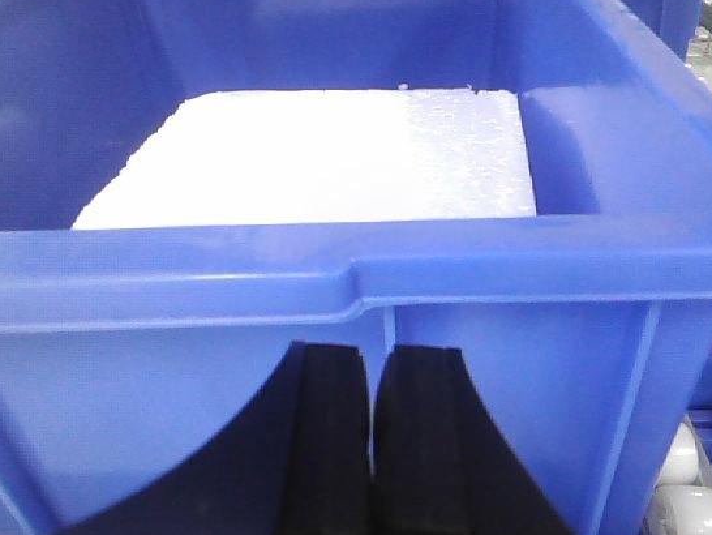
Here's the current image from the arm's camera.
Query: Give the depth of the spot at (x=384, y=476) relative to the camera. Use centimetres. Return JSON.
Result: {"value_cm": 8.3}
Query: quick check: the spot at (x=179, y=296) or the spot at (x=372, y=384) closer to cam? Return JSON.
Result: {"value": "spot at (x=179, y=296)"}
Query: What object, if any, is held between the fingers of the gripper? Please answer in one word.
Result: Nothing
Query: How far are the spot at (x=217, y=372) and the spot at (x=372, y=384) from each other in centimetres? Return JSON.
Result: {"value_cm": 4.7}
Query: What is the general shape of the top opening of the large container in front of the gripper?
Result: Roughly rectangular
Query: Let me know the depth of the blue crate seen at (x=343, y=277). Use centimetres. Return JSON.
Result: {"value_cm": 14.2}
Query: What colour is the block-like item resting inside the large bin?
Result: The block-like item inside the bin is white.
